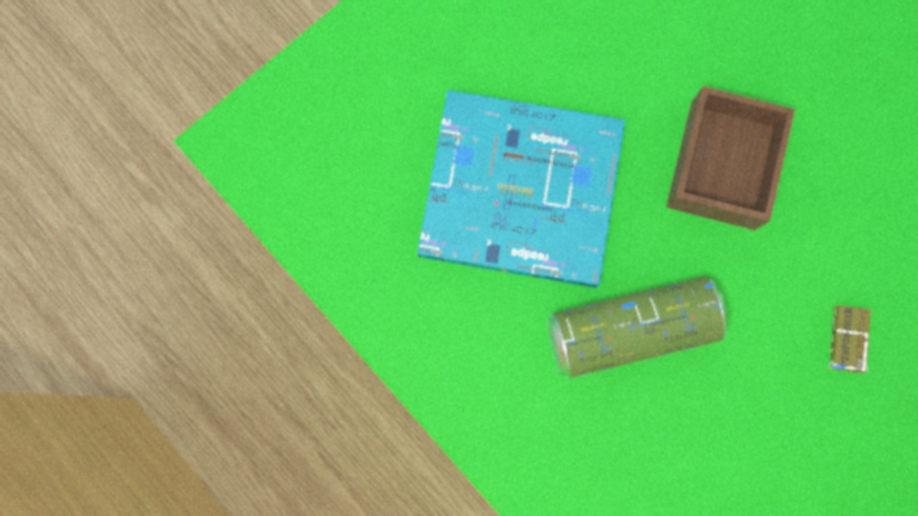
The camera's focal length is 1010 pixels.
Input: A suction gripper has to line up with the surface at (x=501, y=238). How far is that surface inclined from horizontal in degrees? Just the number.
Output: 0
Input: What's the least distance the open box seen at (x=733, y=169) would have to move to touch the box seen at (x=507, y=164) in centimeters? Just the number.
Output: 4.7
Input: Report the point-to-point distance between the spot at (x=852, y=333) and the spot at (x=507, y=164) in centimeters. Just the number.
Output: 31.1
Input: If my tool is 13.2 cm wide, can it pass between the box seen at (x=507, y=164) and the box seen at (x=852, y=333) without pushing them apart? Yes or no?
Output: yes
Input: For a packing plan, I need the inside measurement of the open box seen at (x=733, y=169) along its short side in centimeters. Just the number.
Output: 6.6
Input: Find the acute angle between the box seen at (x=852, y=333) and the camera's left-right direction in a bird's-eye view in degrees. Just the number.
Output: 82
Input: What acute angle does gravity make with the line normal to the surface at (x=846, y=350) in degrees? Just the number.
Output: 0
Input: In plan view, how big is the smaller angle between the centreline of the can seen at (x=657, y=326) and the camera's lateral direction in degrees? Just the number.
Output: 14
